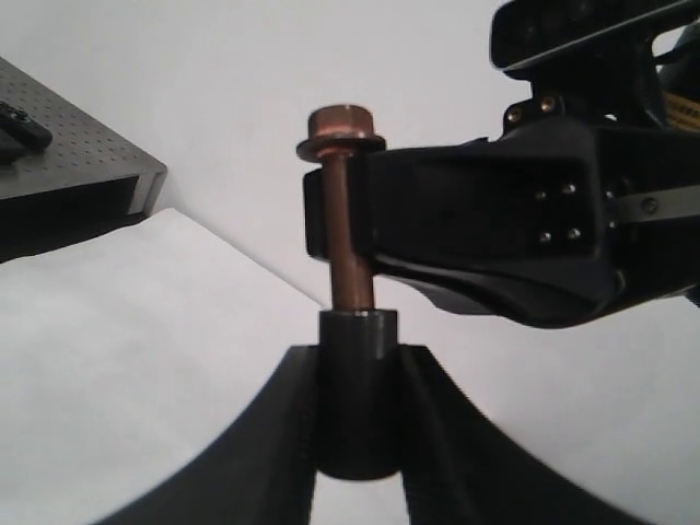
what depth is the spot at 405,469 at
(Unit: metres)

0.103m

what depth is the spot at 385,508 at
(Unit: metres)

0.542m

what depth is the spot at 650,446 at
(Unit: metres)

0.722m

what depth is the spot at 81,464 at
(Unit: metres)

0.426m

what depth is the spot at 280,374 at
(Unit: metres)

0.099m

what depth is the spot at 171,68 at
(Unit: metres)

0.782m

